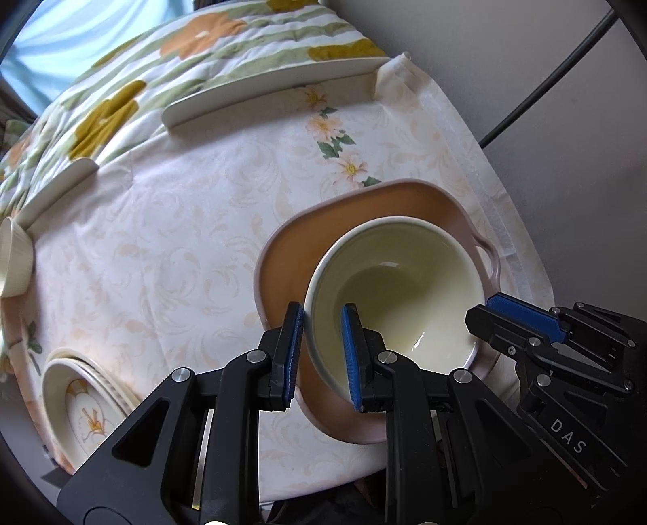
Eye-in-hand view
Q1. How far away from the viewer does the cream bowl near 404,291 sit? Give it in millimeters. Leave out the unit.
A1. 153

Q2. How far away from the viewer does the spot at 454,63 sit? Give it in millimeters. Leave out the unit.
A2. 460

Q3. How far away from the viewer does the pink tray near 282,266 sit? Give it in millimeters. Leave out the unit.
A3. 128

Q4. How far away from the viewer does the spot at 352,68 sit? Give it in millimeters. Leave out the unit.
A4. 223

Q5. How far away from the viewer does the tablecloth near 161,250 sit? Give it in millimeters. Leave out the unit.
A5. 182

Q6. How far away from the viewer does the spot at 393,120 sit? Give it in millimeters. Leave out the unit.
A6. 236

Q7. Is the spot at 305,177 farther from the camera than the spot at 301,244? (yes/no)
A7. yes

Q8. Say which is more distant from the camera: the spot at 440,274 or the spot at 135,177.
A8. spot at 135,177

